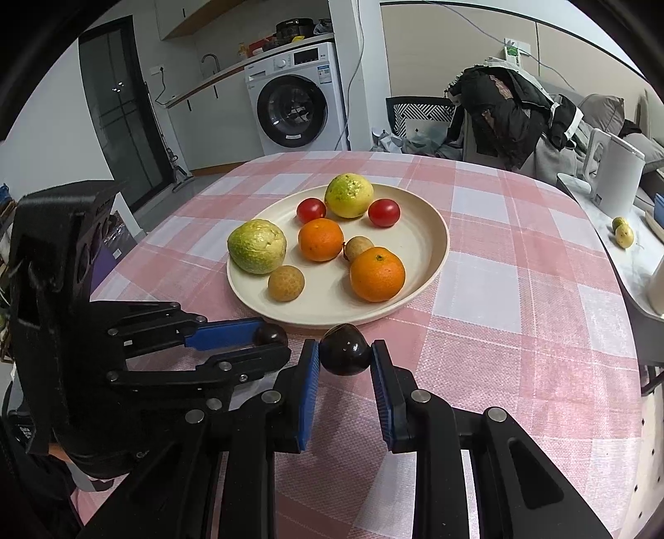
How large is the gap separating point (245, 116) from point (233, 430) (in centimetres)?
219.6

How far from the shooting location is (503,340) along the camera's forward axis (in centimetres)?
16.6

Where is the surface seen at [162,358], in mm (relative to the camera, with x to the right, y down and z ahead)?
(-171, 69, 189)

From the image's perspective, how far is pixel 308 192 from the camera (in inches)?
12.22

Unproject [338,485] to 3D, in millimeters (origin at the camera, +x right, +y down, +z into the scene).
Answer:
(-3, 119, 117)

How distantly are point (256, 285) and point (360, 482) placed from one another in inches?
7.32

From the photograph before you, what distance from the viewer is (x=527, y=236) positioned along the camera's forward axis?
0.798 feet

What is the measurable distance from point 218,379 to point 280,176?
43.5cm

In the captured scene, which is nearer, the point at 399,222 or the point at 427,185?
the point at 399,222

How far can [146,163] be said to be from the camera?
5.893 ft

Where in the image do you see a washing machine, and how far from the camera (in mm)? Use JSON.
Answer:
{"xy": [297, 108], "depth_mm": 1394}

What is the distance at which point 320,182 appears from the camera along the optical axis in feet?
1.296

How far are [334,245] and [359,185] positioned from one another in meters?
0.082

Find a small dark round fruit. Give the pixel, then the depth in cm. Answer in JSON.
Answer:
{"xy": [272, 333], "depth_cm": 16.1}

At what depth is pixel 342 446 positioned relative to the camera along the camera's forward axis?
0.440 ft

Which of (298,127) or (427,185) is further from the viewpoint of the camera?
(298,127)

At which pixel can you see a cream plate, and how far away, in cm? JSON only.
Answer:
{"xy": [415, 245], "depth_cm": 24.5}

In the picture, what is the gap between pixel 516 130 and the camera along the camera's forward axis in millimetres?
714

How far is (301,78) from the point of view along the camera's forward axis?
1145 mm

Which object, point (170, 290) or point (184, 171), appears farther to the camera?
point (184, 171)
